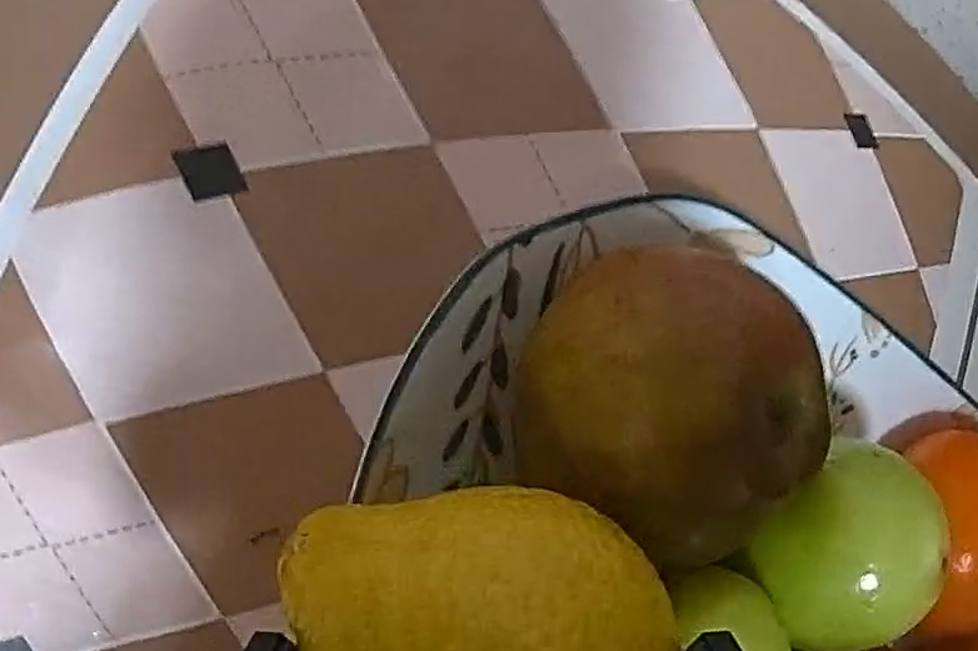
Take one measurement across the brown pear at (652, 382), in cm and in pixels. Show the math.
True size ≈ 6.1 cm
Opposite edges: (542, 313), (809, 481)
Apparent size = √((809 - 542)² + (481 - 313)²) = 315 px
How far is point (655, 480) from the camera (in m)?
0.13
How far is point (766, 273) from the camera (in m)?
0.18
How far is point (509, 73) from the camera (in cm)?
17.9
